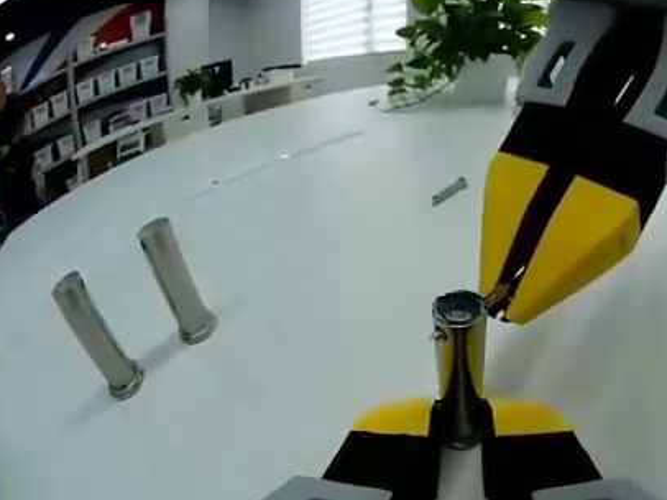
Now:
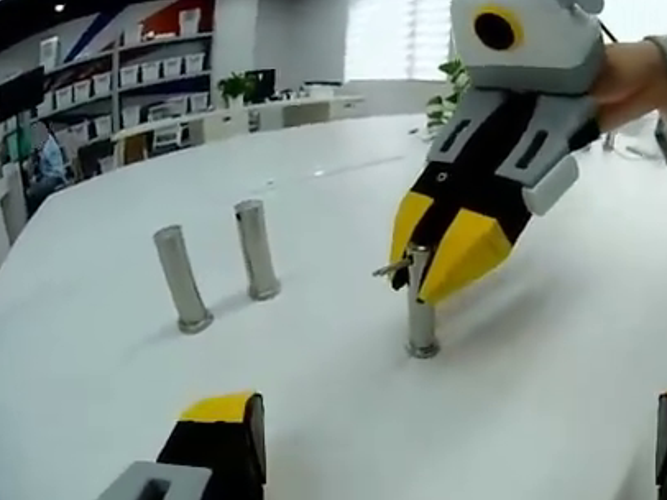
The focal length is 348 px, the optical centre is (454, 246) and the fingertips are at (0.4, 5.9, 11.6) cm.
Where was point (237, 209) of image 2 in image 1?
[140, 236]
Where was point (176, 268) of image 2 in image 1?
[85, 324]
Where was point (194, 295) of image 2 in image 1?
[113, 351]
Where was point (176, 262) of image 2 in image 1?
[82, 316]
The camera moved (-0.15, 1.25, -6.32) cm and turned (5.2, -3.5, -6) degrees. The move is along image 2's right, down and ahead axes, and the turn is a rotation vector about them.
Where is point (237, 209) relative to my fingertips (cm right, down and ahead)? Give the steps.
Match in image 1: (140, 236)
Lens distortion: too large to triangulate
Depth by eye ≈ 18.2 cm
Right of the camera ≈ -13.3 cm
Down from the camera ≈ -2.3 cm
Offset = (right, down, depth) - fingertips = (-13.3, -2.3, 18.2) - (0.4, 5.9, 11.6) = (-13.7, -8.2, 6.6) cm
Would the fingertips close on that exact spot? no
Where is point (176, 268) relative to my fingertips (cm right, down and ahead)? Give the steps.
Match in image 1: (85, 324)
Lens distortion: too large to triangulate
Depth by eye ≈ 15.2 cm
Right of the camera ≈ -15.9 cm
Down from the camera ≈ 1.3 cm
Offset = (right, down, depth) - fingertips = (-15.9, 1.3, 15.2) - (0.4, 5.9, 11.6) = (-16.3, -4.6, 3.6) cm
Would the fingertips close on that exact spot? no
